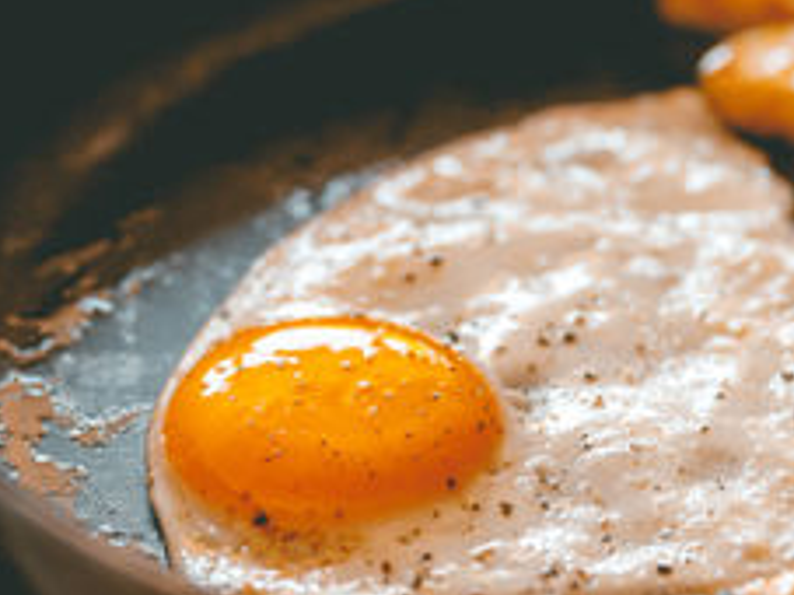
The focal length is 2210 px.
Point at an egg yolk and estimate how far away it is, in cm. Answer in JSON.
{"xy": [330, 421], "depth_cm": 27.3}
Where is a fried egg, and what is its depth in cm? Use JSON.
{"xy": [540, 407], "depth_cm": 29.0}
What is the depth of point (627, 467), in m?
0.28
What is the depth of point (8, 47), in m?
0.34
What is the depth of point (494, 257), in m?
0.32
